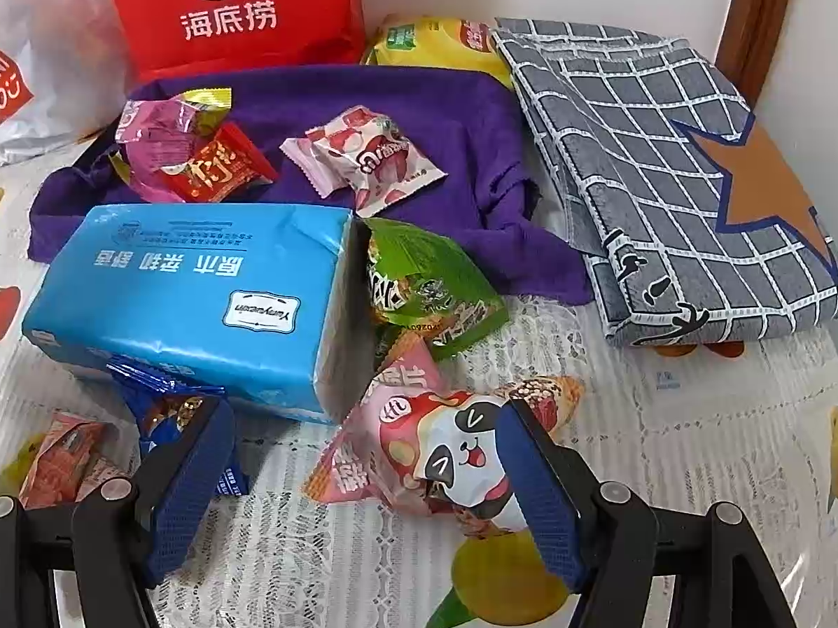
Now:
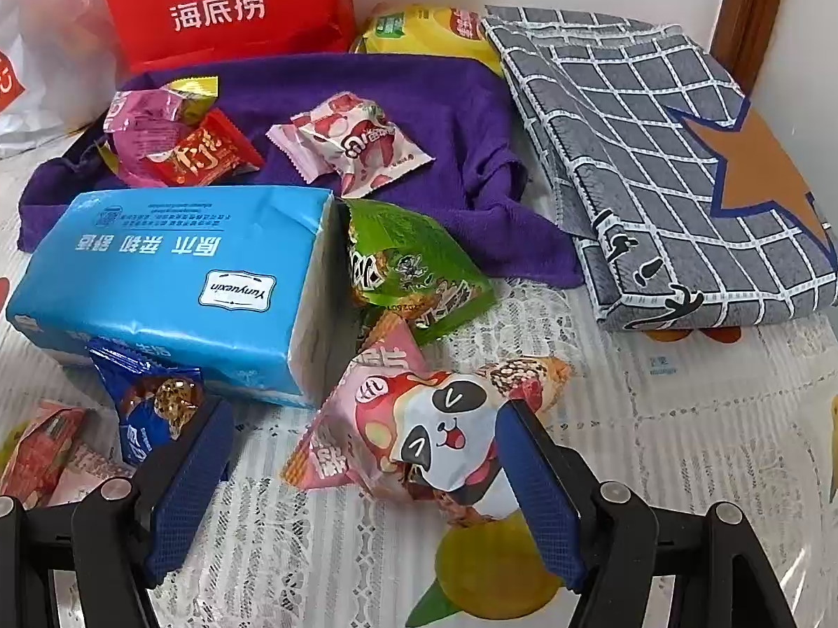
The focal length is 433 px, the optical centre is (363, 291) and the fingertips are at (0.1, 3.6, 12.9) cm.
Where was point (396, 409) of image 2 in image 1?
[420, 429]
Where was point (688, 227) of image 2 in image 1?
[694, 244]
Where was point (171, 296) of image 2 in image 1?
[195, 315]
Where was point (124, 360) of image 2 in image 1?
[146, 378]
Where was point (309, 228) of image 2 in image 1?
[331, 250]
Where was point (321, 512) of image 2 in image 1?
[341, 524]
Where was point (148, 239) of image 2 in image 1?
[168, 256]
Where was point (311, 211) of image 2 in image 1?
[332, 231]
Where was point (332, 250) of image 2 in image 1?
[352, 269]
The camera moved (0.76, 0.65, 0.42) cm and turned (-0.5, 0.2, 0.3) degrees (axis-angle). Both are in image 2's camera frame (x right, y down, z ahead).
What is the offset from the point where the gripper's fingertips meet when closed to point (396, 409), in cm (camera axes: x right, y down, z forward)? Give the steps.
Match in image 1: (420, 429)
Lens distortion: small
Corrected for the turn = (420, 429) rotated by (0.5, -0.2, -0.3) degrees = (419, 424)
Disparity in x = 419 - 396 = 23 px
Pixels from centre = 419 - 363 = 56 px
Depth = (focal length * move right - pixels from centre * move ahead) / disparity = (433 * 0.76 - 56 * 0.42) / 23 = (329.08 - 23.52) / 23 = 305.56 / 23 = 13.3 cm
Right of the camera ≈ 1.0 cm
Down from the camera ≈ 3.8 cm
From the fingertips = (right, down, depth) - fingertips = (1.0, 3.8, 13.3) - (0.1, 3.6, 12.9) = (0.9, 0.2, 0.4) cm
Is that point where the fingertips would close? yes
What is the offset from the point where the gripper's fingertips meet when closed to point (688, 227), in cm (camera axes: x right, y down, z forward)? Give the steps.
Match in image 1: (694, 244)
Lens distortion: too large to triangulate
Depth ≈ 19.9 cm
Right of the camera ≈ 19.0 cm
Down from the camera ≈ -3.7 cm
From the fingertips = (right, down, depth) - fingertips = (19.0, -3.7, 19.9) - (0.1, 3.6, 12.9) = (18.9, -7.3, 7.0) cm
Is that point where the fingertips would close? no
